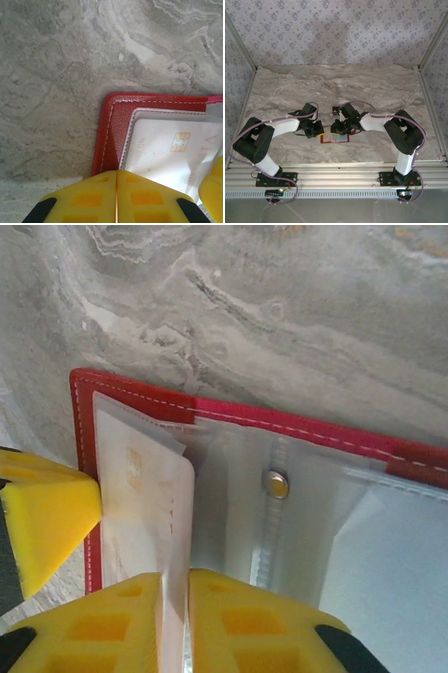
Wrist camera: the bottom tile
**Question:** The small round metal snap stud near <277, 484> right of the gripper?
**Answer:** Yes.

